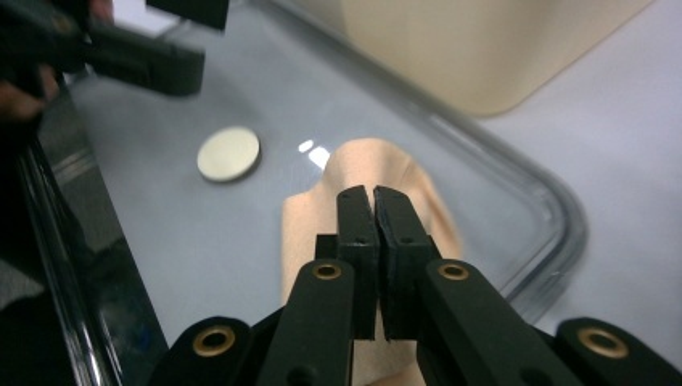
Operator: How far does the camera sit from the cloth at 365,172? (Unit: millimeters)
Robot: 118mm
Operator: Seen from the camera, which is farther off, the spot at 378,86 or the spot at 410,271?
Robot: the spot at 378,86
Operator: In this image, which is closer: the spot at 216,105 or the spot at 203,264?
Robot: the spot at 203,264
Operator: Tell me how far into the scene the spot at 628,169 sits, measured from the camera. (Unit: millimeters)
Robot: 157mm
